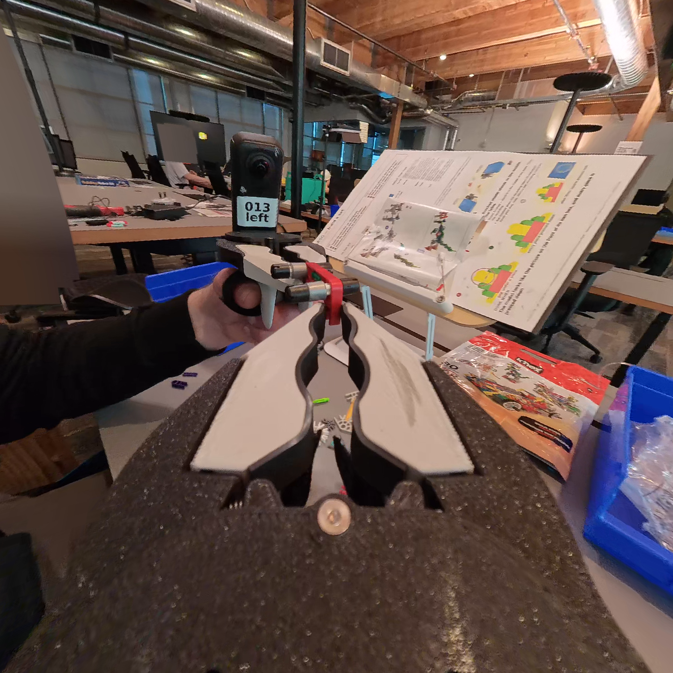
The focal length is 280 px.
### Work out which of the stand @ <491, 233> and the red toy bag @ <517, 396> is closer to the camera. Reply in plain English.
Of the stand @ <491, 233> and the red toy bag @ <517, 396>, the camera is closer to the stand.

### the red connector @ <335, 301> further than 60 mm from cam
yes

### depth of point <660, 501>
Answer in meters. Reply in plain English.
Relative to the camera, point <660, 501> sits at a depth of 0.296 m.

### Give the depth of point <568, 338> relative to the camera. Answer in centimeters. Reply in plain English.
In camera coordinates, point <568, 338> has a depth of 237.6 cm.

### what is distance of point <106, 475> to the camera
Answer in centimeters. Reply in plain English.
From the lens, point <106, 475> is about 42.7 cm away.

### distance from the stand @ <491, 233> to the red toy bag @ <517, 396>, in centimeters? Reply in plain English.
The actual distance between the stand @ <491, 233> and the red toy bag @ <517, 396> is close to 28.2 cm.

